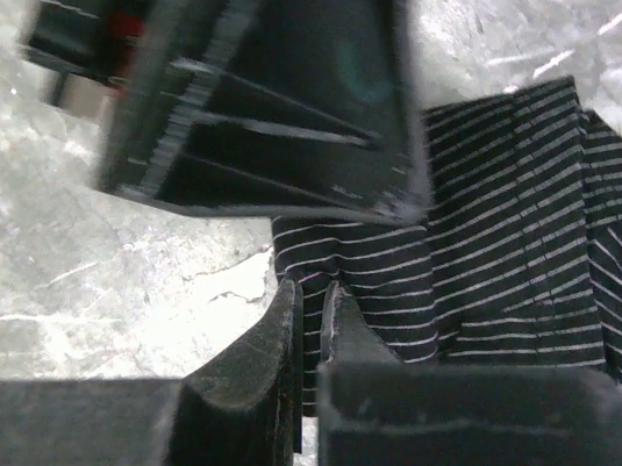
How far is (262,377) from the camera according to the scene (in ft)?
0.267

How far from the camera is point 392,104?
0.111m

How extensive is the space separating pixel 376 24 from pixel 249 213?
0.048 metres

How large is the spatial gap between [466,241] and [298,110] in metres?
0.083

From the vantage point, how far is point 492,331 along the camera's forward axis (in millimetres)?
157

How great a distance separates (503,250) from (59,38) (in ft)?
0.428

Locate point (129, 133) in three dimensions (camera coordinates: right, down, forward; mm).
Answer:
(-31, -17, 89)

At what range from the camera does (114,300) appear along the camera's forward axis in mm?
205

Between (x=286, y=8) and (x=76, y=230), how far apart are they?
15.7cm

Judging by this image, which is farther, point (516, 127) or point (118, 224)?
point (118, 224)

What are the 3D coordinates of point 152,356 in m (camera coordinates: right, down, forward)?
(-0.061, 0.047, 0.199)

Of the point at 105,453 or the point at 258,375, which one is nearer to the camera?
the point at 105,453

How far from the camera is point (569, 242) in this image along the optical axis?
14.8 centimetres

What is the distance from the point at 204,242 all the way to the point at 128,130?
0.373 ft

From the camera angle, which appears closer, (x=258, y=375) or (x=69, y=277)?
(x=258, y=375)

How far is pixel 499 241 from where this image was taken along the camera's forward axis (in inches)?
6.21

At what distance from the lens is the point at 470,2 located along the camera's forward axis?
18.7 centimetres

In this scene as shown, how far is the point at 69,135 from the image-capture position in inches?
8.64

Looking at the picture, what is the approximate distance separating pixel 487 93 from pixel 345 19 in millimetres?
105

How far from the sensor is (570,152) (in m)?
0.152

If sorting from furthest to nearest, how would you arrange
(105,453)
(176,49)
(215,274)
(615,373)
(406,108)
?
(215,274) → (615,373) → (406,108) → (176,49) → (105,453)

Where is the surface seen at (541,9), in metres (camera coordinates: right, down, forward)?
(0.085, -0.083, 0.181)

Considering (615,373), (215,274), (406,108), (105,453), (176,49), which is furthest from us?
(215,274)
